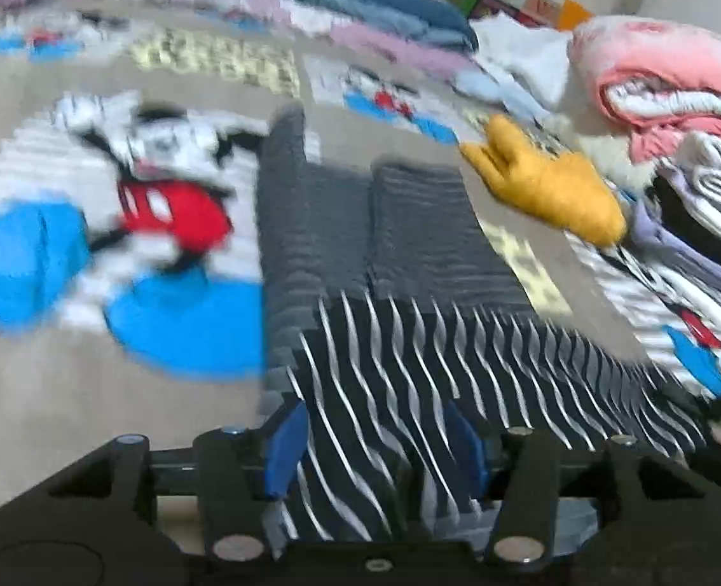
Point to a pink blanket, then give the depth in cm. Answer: <690, 80>, 77.2 cm
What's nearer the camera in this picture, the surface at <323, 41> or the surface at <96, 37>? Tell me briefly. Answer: The surface at <96, 37> is in front.
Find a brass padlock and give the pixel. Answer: I can't see the brass padlock here.
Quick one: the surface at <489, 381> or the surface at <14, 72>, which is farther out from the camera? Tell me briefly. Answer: The surface at <14, 72>, I'd say.
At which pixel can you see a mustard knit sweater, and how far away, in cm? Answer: <549, 189>, 50.7 cm
